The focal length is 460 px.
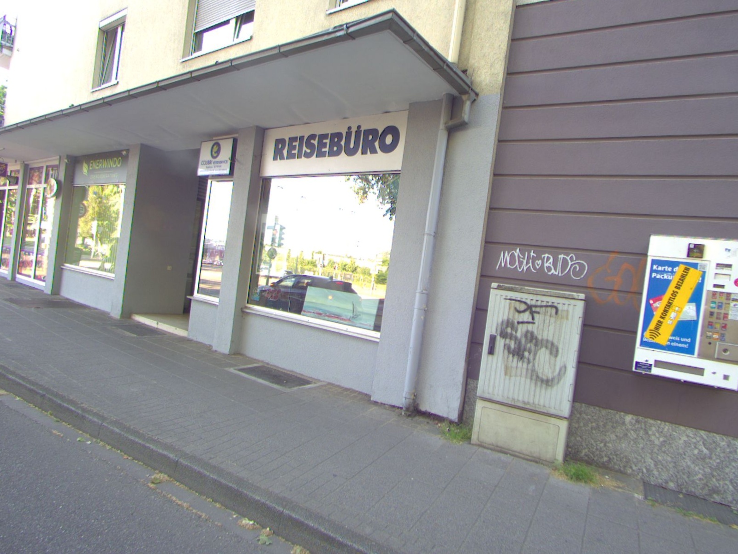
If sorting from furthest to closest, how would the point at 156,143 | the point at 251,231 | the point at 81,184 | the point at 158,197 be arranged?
the point at 81,184, the point at 158,197, the point at 156,143, the point at 251,231

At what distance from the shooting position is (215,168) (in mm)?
7028

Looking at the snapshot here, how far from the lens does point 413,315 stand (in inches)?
184

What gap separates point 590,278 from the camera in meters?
3.90

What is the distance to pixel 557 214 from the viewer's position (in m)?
4.06

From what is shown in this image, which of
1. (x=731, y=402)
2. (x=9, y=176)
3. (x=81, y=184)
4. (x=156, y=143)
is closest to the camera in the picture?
(x=731, y=402)

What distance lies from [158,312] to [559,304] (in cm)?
790

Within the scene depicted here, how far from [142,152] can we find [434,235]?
6.60 m

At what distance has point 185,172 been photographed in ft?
30.5

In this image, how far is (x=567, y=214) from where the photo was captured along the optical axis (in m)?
4.02

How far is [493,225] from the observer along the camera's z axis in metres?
4.32

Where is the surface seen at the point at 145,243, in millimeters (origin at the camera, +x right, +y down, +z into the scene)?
(-4255, -603, 8793)

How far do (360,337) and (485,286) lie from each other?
1.63 m

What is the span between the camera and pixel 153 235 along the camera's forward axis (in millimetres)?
8907

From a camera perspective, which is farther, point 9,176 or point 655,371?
point 9,176

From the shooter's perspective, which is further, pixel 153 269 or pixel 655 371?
pixel 153 269

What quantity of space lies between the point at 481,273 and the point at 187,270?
7.09 meters

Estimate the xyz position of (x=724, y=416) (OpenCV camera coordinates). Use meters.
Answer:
(2.69, 1.02, 3.36)

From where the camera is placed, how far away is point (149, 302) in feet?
29.3

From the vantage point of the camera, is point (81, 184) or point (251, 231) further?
point (81, 184)

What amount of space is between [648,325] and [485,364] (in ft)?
4.22

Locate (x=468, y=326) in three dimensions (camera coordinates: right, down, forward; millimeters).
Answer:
(947, 453, 4287)

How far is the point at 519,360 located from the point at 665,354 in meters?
1.06
